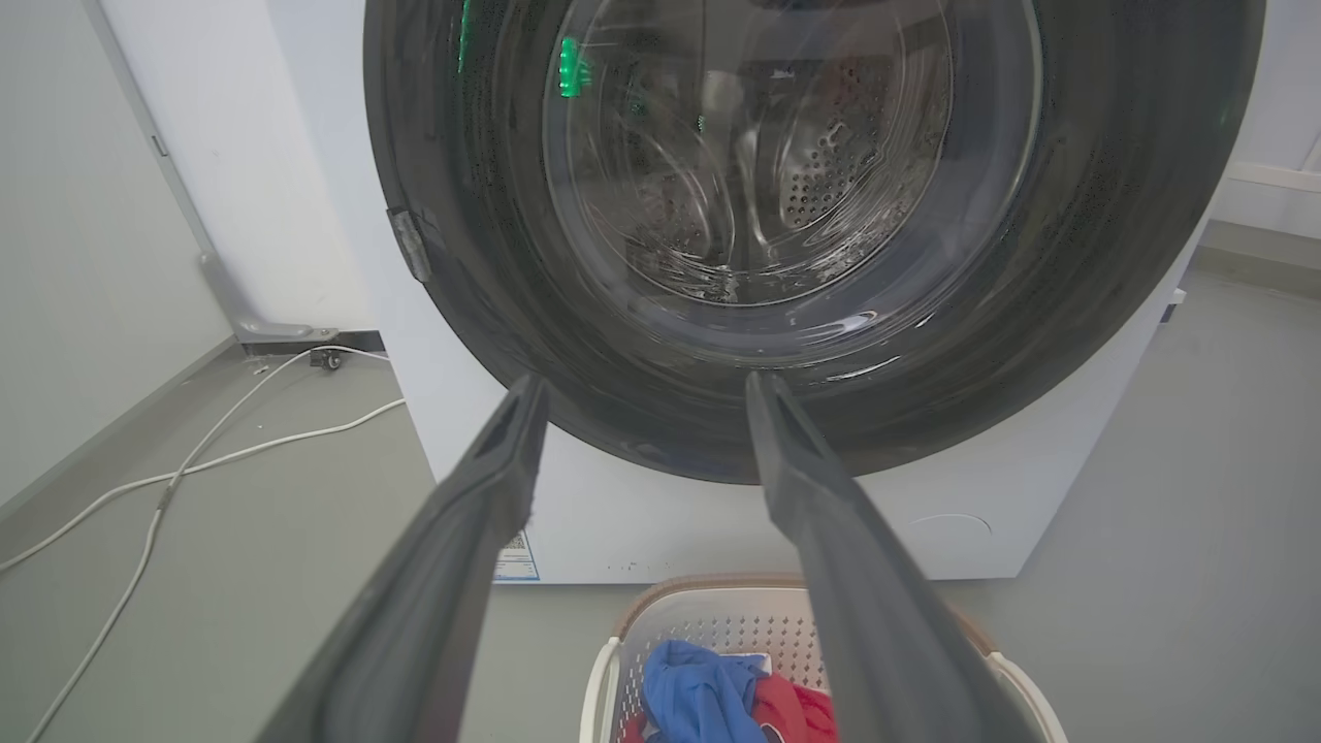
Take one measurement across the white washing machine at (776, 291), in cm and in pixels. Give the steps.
Physical size ~ 59.4 cm
Opposite edges: (369, 291), (1172, 291)
Size in pixels = 1172 - 369 = 803 px
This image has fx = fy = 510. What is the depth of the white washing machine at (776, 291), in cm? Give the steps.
Distance = focal length * physical size / size in pixels = 510 * 59.4 / 803 = 37.7 cm
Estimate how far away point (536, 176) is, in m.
0.332
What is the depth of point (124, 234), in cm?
82.3
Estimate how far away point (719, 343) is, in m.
0.413
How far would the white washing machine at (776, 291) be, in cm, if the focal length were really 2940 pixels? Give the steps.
Distance = focal length * physical size / size in pixels = 2940 * 59.4 / 803 = 217.5 cm
